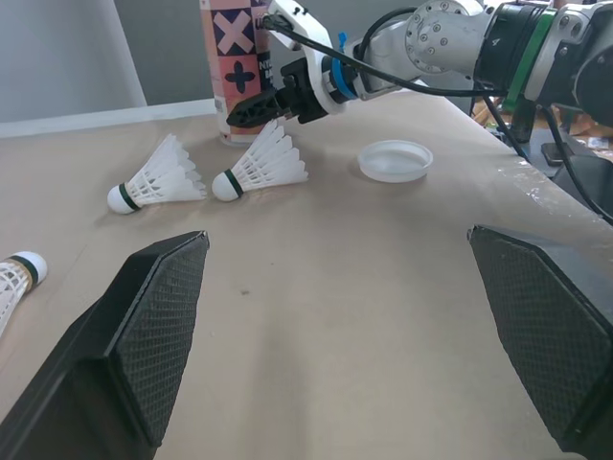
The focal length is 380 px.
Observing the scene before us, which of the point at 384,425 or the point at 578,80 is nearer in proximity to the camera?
the point at 384,425

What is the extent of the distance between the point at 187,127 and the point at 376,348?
0.438m

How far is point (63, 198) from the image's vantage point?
37.8 cm

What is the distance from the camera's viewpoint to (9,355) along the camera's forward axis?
21.3cm

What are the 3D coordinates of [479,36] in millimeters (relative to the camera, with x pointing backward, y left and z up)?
(-272, -125, 140)

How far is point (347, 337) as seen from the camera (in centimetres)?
20.2

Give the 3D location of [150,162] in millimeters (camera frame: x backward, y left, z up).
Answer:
(-313, 131, 55)

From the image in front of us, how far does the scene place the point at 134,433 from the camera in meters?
0.063

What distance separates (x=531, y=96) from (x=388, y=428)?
246 millimetres

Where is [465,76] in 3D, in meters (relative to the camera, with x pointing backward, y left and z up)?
(-0.296, -0.124, 0.121)

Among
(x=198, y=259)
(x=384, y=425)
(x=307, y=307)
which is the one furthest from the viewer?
(x=307, y=307)

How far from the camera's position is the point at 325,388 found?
17.8cm

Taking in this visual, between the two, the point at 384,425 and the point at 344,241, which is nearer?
the point at 384,425

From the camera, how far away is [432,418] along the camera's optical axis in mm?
161

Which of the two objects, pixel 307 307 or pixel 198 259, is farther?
pixel 307 307

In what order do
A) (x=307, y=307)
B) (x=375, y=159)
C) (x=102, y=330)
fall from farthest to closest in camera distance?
(x=375, y=159) > (x=307, y=307) > (x=102, y=330)

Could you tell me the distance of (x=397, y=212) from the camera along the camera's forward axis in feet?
0.985

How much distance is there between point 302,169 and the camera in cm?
33.5

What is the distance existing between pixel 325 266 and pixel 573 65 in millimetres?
211

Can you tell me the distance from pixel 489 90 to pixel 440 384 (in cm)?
23.3

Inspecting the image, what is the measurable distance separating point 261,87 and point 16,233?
272 mm

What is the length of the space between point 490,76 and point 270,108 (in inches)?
8.00

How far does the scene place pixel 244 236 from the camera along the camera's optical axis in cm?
29.2
